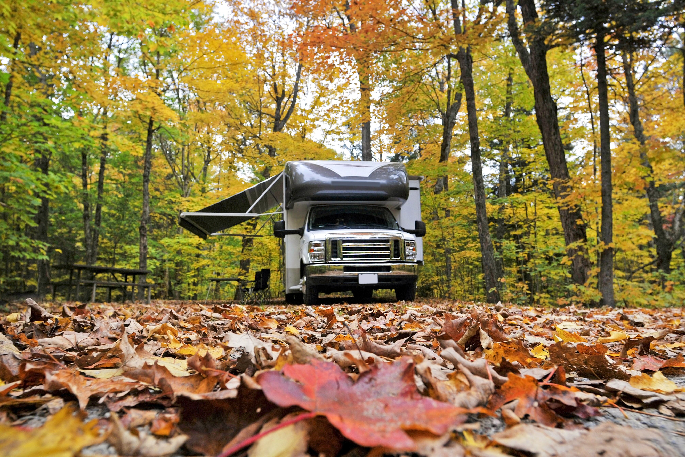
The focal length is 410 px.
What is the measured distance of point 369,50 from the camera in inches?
363

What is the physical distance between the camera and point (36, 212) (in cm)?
809

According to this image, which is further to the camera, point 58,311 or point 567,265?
point 567,265

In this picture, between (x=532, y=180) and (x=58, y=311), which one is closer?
(x=58, y=311)

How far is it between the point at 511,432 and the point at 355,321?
2113 millimetres

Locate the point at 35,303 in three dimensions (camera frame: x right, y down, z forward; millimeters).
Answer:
(-2025, 497, 2676)

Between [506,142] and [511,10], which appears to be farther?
[506,142]

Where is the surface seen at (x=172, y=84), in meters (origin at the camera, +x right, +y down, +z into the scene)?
(-5.04, -4.29, 12.06)

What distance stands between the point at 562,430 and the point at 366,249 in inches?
269

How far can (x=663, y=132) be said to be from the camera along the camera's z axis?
395 inches

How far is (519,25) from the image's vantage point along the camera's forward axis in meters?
9.06

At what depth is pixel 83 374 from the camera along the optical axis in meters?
1.30

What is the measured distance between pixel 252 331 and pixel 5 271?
22106 millimetres

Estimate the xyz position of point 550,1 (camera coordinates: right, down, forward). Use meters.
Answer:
(3.66, -3.98, 7.13)

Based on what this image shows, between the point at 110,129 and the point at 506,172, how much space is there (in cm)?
1801

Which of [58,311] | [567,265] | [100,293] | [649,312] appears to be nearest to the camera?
[58,311]

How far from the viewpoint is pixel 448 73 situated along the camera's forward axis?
58.5 ft

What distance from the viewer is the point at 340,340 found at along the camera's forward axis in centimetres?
195

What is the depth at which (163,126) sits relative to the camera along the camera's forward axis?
12250 millimetres

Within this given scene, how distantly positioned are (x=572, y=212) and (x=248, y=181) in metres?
12.8

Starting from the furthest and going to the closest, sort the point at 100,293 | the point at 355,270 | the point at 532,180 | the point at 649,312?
the point at 100,293, the point at 532,180, the point at 355,270, the point at 649,312

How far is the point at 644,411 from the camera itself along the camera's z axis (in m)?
1.14

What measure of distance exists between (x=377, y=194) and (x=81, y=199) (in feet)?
50.4
